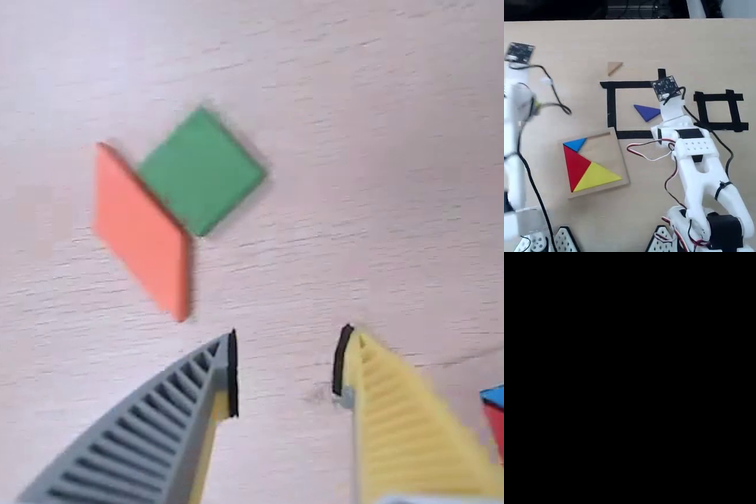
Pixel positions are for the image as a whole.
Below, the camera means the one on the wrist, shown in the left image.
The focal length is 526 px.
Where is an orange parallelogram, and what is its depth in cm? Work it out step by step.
Position in the image: (142, 229)
Opposite edges: (114, 254), (166, 209)
Span in pixels = √((166 − 114)² + (254 − 209)²) = 69 px
Actual span ≈ 2.7 cm
Depth = focal length × actual span ÷ span in pixels = 526 × 2.7 ÷ 69 = 20.6 cm
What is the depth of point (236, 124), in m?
0.200
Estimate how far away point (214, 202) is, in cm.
20.0
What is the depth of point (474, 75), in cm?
18.6
